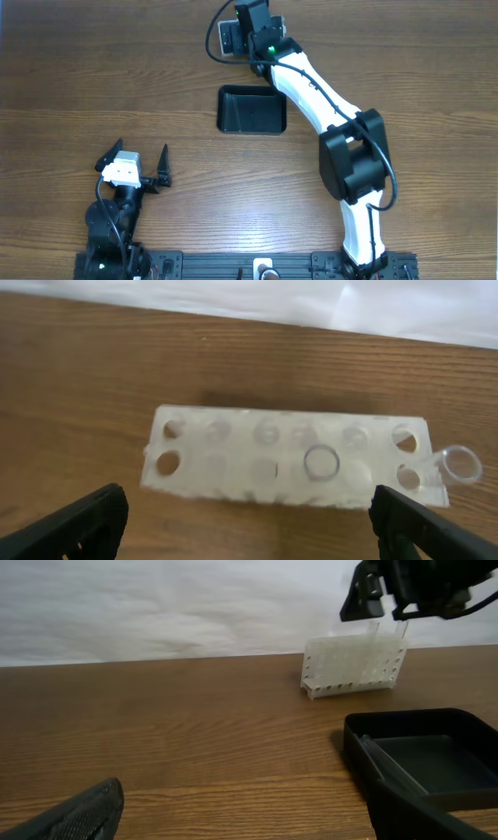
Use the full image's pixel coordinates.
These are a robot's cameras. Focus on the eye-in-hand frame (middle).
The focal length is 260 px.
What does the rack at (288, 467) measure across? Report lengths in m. ~0.060 m
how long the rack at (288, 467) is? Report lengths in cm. ~17.3 cm
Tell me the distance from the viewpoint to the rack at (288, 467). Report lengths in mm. ~163 mm
